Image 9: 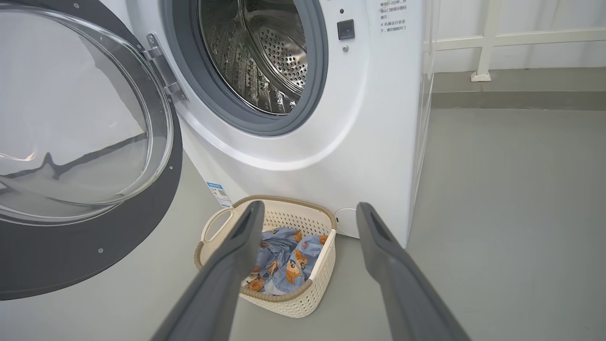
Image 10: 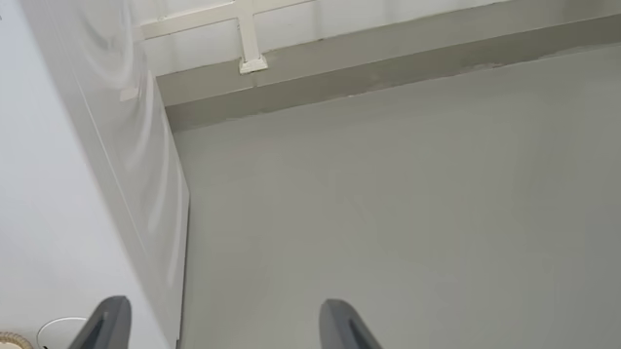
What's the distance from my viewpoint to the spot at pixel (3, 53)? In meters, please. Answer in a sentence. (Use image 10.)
The z-distance from the camera to the spot at pixel (3, 53) is 0.355 meters.
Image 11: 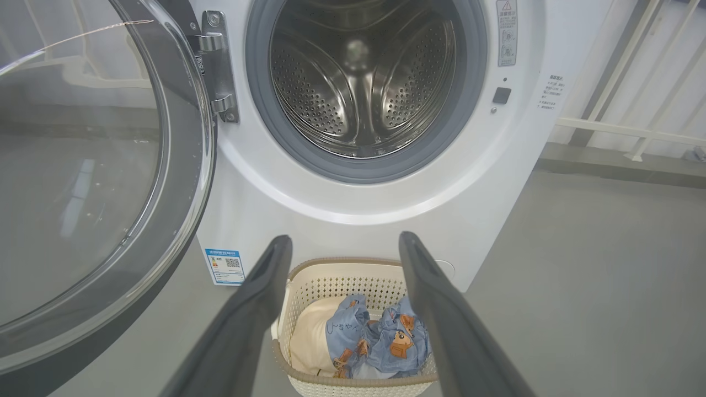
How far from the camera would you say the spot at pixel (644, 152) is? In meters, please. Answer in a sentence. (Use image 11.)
The depth of the spot at pixel (644, 152) is 1.226 meters.
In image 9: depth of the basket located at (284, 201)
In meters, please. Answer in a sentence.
The camera is separated from the basket located at (284, 201) by 0.571 meters.
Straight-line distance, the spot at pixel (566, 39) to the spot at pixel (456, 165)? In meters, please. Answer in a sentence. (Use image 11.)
The vector from the spot at pixel (566, 39) to the spot at pixel (456, 165) has a length of 0.218 meters.
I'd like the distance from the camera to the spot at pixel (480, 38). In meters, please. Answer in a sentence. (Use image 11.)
The distance between the lens and the spot at pixel (480, 38) is 0.347 meters.
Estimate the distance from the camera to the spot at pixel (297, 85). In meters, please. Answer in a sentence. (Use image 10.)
In camera coordinates, the spot at pixel (297, 85) has a depth of 1.201 meters.
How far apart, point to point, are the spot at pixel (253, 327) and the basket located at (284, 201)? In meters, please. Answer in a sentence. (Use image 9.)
In the real scene, the spot at pixel (253, 327) and the basket located at (284, 201) are separated by 0.267 meters, point to point.
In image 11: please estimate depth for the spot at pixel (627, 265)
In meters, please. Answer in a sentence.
The spot at pixel (627, 265) lies at roughly 0.763 meters from the camera.
